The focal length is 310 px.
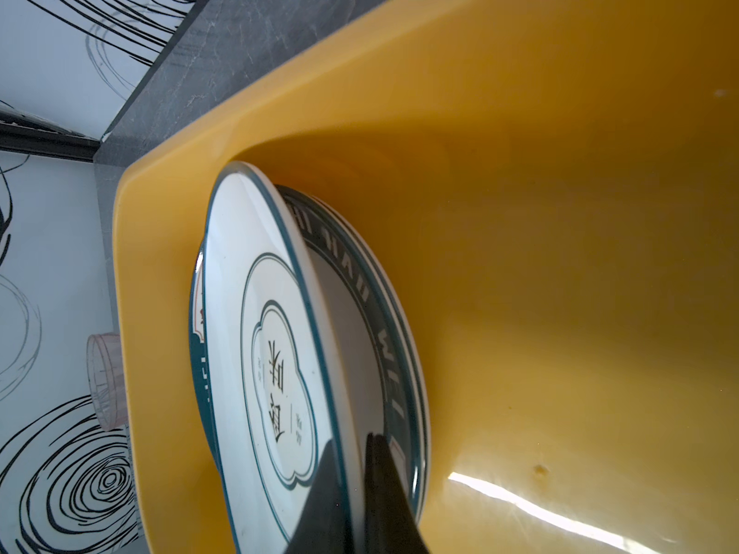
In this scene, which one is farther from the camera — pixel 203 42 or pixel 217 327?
pixel 203 42

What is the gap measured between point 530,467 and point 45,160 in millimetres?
743

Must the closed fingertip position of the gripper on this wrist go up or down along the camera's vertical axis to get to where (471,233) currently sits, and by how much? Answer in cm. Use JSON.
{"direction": "up", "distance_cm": 6.6}

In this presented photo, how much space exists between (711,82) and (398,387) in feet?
0.376

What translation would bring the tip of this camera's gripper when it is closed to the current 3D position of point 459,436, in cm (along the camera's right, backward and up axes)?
(4.4, -4.1, -1.4)

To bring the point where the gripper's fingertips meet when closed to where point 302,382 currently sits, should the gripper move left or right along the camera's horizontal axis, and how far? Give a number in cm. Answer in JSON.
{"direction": "left", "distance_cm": 2.3}

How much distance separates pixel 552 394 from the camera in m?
0.113

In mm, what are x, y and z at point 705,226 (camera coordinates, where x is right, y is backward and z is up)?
(89, -87, 13)

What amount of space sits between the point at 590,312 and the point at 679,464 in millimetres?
45

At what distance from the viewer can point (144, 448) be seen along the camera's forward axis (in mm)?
214

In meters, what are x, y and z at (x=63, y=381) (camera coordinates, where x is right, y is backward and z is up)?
(-0.514, -0.492, -0.164)

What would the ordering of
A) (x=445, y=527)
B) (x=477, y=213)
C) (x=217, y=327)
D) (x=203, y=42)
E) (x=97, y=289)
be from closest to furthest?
(x=477, y=213) → (x=445, y=527) → (x=217, y=327) → (x=203, y=42) → (x=97, y=289)

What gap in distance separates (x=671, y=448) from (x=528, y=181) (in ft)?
0.281

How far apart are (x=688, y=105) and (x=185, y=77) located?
334mm

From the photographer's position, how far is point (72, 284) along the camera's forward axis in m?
0.504

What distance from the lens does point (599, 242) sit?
101 mm

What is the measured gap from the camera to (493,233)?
0.119 meters

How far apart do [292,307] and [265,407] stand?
0.072 meters

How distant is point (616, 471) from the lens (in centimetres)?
10.4

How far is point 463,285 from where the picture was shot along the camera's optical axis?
0.128 meters

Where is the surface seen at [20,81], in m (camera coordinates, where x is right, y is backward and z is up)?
(-0.462, -0.383, 0.242)

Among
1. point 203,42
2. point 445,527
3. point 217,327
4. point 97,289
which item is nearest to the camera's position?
point 445,527

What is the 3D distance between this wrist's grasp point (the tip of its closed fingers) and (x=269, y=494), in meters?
0.115

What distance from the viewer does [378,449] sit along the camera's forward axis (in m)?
0.082

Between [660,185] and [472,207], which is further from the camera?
[472,207]

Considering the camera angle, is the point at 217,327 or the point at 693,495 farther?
the point at 217,327

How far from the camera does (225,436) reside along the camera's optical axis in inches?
7.84
